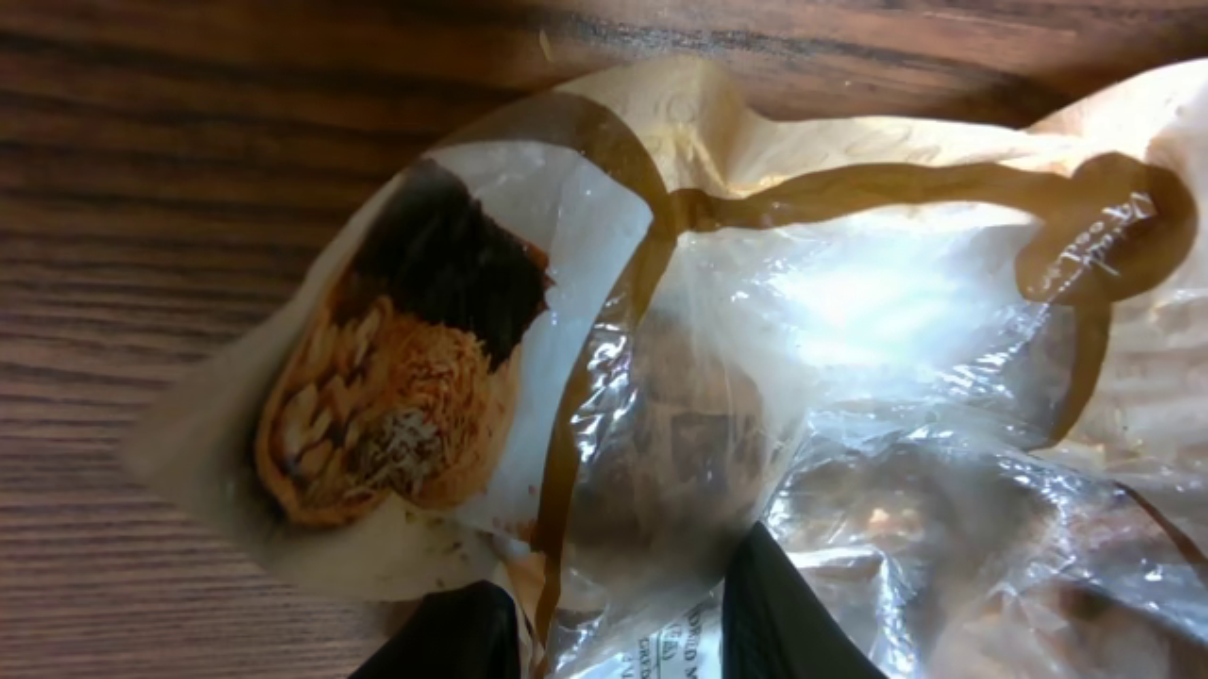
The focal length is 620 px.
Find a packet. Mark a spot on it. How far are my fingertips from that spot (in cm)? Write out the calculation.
Where the fingertips would meet: at (602, 557), depth ≈ 9.5 cm
Packet: at (669, 295), depth ≈ 7.8 cm
Forward = object depth - fingertip depth = 7.8 - 9.5 = -1.7 cm
Right of the fingertips ≈ 0.9 cm
Down from the fingertips ≈ -4.0 cm
Straight-line distance = sqrt(forward^2 + right^2 + down^2) = sqrt((-1.7)^2 + 0.9^2 + (-4.0)^2) = 4.4 cm
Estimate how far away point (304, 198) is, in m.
0.082
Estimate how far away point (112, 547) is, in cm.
10.4
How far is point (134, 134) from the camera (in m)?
0.075
